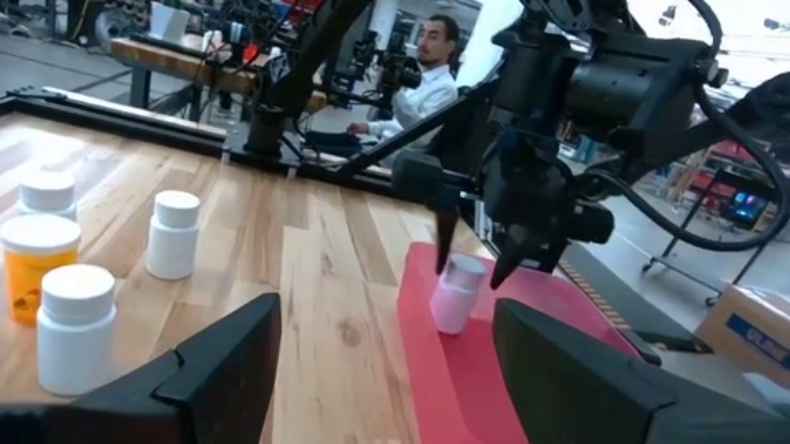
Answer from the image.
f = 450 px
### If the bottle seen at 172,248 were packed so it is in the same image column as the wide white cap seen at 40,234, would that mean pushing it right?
no

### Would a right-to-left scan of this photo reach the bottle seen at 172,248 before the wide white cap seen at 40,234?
yes

